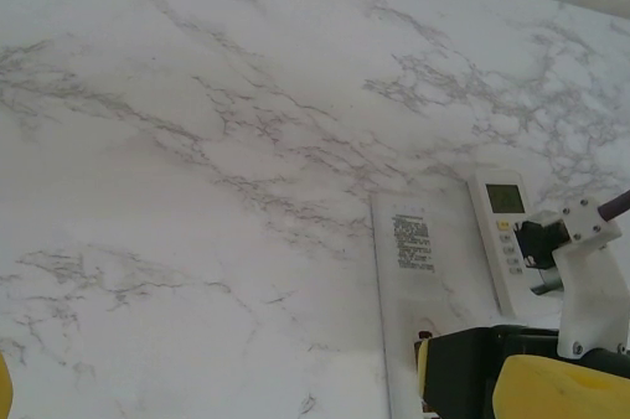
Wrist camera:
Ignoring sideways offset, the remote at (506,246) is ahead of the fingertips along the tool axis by 27.5 cm.
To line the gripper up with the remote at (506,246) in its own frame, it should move 20.7 cm right and 13.9 cm down.
